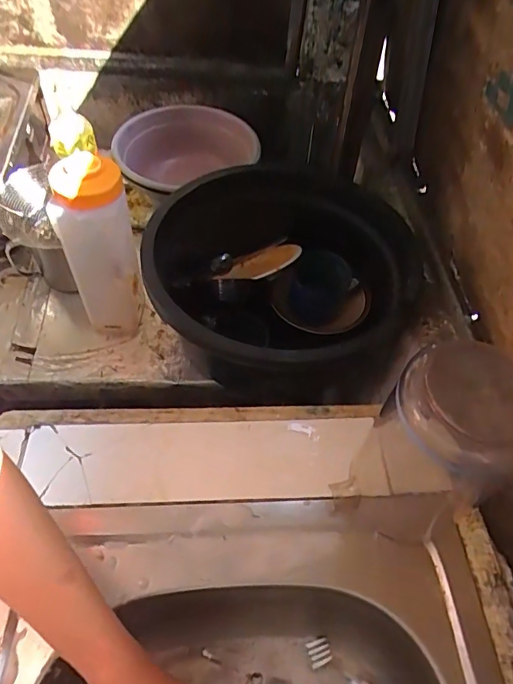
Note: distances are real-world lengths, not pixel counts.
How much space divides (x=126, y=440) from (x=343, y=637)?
0.31m

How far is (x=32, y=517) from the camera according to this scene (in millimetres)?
360

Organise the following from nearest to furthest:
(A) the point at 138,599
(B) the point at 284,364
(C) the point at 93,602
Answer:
1. (C) the point at 93,602
2. (A) the point at 138,599
3. (B) the point at 284,364

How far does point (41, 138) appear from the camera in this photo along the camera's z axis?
1.12m

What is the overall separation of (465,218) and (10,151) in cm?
82.4

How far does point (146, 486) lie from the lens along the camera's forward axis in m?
0.50

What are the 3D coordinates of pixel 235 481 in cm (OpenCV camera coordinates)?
(-2.3, 15.1, 50.6)

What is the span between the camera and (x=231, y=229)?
93.2 cm

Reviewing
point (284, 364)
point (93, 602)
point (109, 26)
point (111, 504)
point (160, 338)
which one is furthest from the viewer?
point (109, 26)

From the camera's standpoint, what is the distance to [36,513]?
1.191 ft

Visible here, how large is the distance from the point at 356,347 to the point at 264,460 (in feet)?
0.64

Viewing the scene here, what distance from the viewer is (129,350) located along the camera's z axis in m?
0.82

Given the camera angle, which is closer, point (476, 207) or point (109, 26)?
point (476, 207)

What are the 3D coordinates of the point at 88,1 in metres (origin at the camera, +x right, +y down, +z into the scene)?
(-0.398, -0.808, 1.104)

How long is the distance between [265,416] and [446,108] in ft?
1.75

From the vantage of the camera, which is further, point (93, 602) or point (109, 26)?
point (109, 26)

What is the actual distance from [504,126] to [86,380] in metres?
0.69

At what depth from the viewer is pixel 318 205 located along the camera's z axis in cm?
88.7

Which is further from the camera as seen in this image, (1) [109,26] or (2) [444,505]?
(1) [109,26]

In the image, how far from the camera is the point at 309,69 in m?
1.28

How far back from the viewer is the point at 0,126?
0.93m

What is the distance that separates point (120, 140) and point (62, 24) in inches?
11.49

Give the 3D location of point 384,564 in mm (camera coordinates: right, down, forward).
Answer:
(128, 223, 465)
